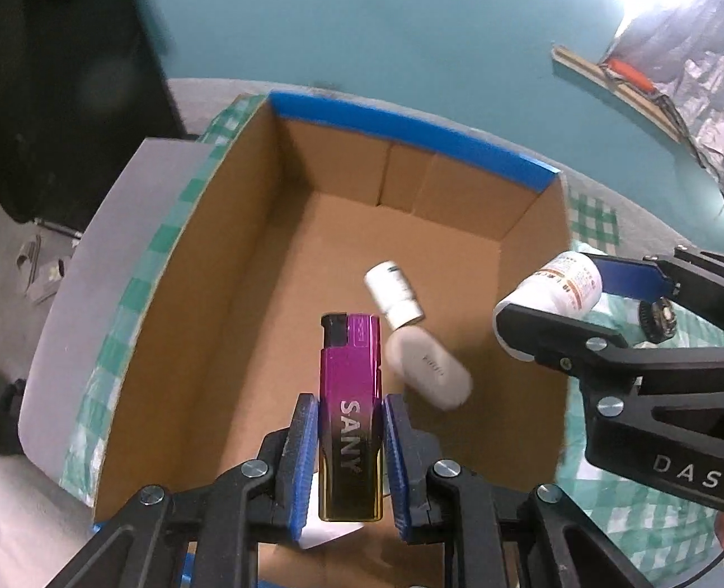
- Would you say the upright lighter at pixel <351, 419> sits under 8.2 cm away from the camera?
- no
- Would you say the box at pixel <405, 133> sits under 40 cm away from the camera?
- yes
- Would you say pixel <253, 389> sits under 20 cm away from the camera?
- no
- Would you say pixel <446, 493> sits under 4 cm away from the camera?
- no
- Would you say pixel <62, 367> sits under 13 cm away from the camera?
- no
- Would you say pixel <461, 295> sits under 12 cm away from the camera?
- no
